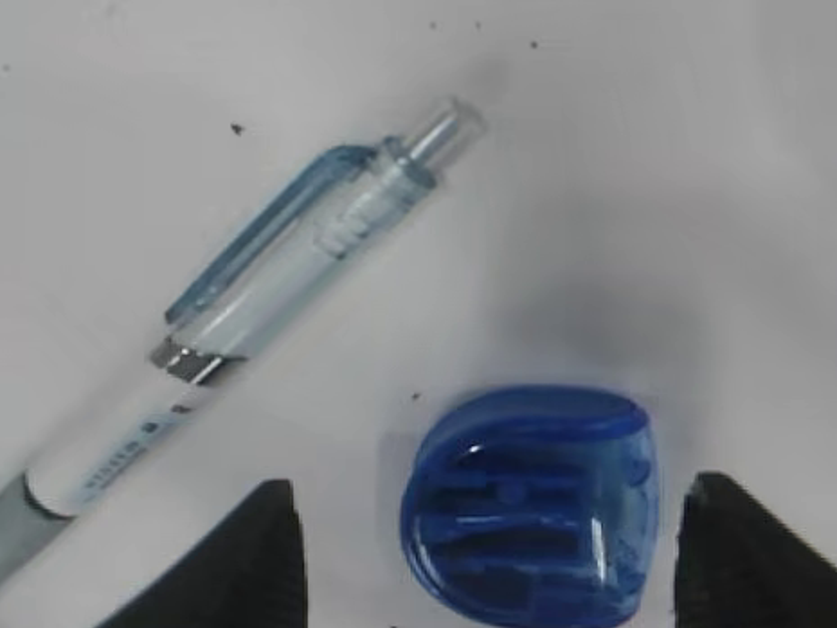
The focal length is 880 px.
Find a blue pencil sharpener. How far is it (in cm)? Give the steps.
Location: (530, 510)
Edges: (400, 508), (657, 508)
Size in the image = 657 − 400 = 257 px
True size ≈ 4.1 cm
Distance from the camera = focal length × true size / size in the image = 880 × 4.1 / 257 = 14.0 cm
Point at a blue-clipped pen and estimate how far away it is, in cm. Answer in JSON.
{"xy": [222, 333], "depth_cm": 14.2}
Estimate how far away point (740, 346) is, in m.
0.15
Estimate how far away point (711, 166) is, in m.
0.14
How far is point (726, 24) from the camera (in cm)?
13.6
